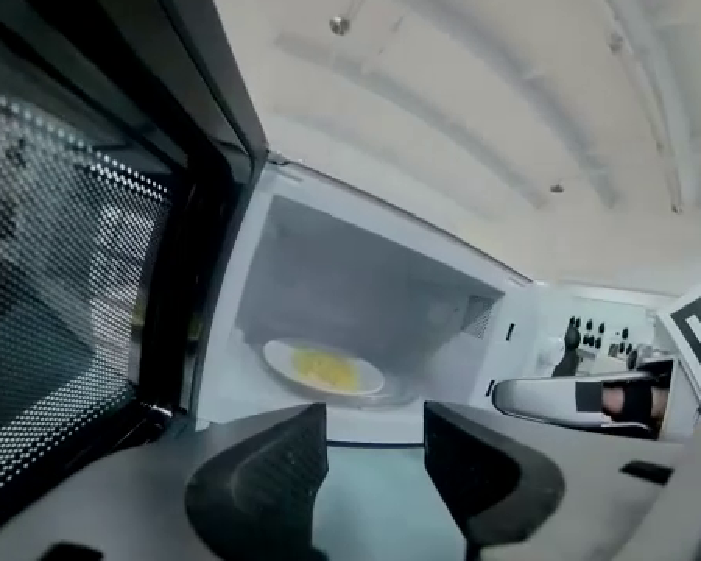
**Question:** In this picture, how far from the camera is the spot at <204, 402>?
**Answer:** 17.8 cm

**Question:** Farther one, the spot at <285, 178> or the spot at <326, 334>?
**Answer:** the spot at <326, 334>

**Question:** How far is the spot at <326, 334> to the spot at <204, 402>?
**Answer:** 30.9 cm

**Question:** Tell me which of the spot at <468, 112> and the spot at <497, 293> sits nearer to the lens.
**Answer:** the spot at <497, 293>

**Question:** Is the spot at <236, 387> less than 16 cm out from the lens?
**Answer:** no

